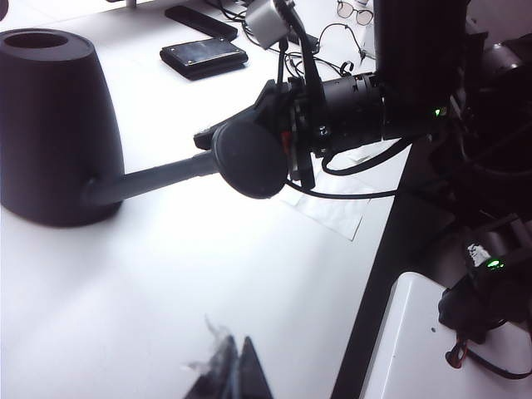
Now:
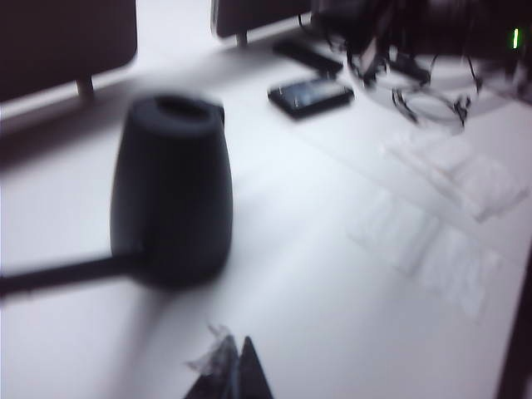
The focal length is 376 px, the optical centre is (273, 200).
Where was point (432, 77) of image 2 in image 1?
[321, 45]
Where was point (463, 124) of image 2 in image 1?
hidden
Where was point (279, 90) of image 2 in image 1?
[171, 47]
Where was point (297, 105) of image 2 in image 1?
[189, 62]
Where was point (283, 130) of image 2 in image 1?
[176, 88]
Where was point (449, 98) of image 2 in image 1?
[335, 63]
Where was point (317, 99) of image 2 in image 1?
[210, 56]
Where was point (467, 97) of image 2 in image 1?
[351, 63]
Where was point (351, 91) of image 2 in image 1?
[244, 51]
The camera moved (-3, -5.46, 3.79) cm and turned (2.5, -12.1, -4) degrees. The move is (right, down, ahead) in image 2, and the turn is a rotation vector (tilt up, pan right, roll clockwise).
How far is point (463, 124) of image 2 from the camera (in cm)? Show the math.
Same point in image 1: hidden, so can't triangulate
Estimated depth: about 81.6 cm
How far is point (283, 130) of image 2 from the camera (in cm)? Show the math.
Same point in image 1: (176, 88)
Lens distortion: small
With the camera's turn undone = (176, 88) rotated by (-2.5, 12.1, 4) degrees = (265, 105)
Parallax in y = 105 - 130 = -25 px
Pixels from centre = 105 - 200 = -95 px
Depth = (focal length * move down - pixels from centre * move ahead) / parallax = (376 * (-5.46) - (-95) * 3.79) / (-25) = (-2052.96 - (-360.05)) / (-25) = -1692.91 / (-25) = 67.7 cm
